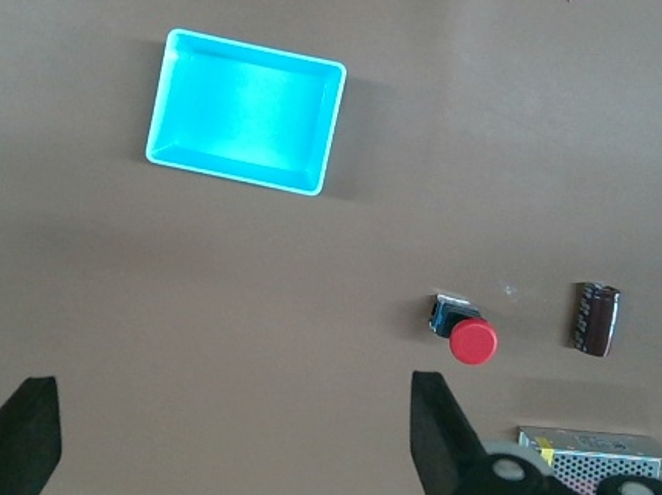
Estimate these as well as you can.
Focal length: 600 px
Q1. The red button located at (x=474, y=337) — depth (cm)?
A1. 48.6 cm

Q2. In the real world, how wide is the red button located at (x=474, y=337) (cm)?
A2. 3.8 cm

